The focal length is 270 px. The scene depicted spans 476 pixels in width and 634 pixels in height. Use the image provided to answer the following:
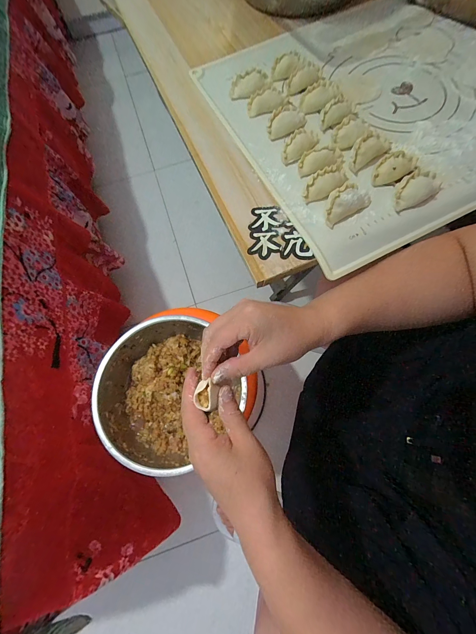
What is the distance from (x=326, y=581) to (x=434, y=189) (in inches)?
15.72

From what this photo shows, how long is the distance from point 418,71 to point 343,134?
0.187 m

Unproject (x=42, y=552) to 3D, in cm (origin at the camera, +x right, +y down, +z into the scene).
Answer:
(-24.8, 30.0, 34.2)

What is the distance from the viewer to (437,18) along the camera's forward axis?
42.1 centimetres

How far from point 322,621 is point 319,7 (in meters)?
0.837

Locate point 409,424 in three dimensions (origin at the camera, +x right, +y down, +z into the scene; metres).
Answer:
(0.245, 0.153, 0.386)

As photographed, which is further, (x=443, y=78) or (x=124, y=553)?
(x=124, y=553)

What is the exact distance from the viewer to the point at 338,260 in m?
0.303

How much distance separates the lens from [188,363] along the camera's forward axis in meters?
0.462

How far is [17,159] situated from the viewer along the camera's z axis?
0.552 meters

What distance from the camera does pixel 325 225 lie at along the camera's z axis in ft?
1.006

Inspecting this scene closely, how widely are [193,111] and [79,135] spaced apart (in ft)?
2.792

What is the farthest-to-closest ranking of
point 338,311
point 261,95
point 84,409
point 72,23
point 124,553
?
point 72,23 → point 84,409 → point 124,553 → point 261,95 → point 338,311

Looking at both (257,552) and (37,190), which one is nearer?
(257,552)

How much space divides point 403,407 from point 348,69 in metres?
0.500

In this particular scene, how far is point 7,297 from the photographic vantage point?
16.42 inches

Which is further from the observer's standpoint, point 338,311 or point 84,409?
point 84,409

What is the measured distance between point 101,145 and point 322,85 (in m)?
0.984

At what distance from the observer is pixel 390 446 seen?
1.280ft

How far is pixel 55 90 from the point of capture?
85.7cm

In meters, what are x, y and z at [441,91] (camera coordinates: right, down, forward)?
(0.278, -0.308, 0.369)

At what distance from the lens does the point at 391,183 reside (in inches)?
12.61

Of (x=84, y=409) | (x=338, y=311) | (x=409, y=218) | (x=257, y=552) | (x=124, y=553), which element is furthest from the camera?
(x=84, y=409)
